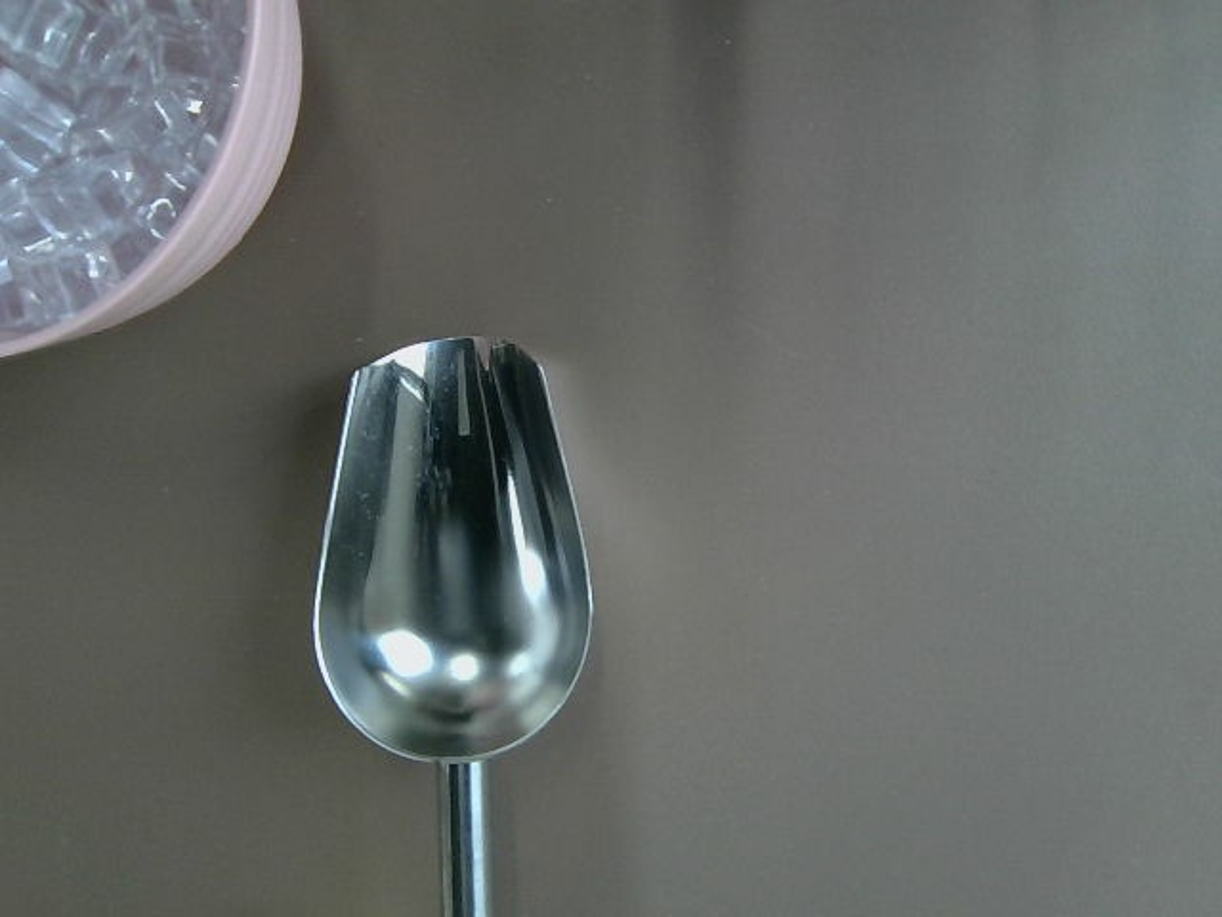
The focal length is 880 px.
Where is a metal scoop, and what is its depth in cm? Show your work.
Position in the image: (451, 602)
Endpoints: (316, 627), (589, 627)
Apparent span = 589 - 316 = 273 px
Real span ≈ 9.6 cm
Depth = focal length * real span / apparent span = 880 * 9.6 / 273 = 30.9 cm
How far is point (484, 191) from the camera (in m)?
0.326
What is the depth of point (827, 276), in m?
0.317
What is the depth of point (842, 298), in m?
0.318
